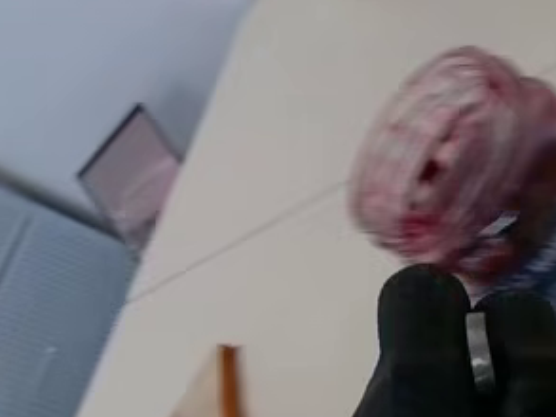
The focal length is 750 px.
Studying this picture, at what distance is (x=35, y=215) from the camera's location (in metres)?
1.620

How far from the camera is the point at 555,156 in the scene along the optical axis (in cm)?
16.6

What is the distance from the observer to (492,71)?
0.171 metres

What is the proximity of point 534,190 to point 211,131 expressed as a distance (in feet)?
2.131

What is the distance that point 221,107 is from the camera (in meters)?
0.816

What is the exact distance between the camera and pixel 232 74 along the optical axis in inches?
33.15

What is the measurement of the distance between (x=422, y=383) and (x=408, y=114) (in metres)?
0.134

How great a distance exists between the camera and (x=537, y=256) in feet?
0.559

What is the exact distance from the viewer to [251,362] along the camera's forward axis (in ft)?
1.386

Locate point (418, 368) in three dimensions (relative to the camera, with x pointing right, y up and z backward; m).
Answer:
(0.014, -0.017, -0.075)

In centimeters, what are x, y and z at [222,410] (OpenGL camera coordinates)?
(-2.8, -10.7, -39.6)

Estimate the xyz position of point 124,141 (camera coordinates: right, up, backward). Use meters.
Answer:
(-0.224, 0.099, -1.175)

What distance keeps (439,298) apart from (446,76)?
0.106 m

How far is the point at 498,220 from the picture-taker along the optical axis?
167 millimetres

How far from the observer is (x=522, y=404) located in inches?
2.65
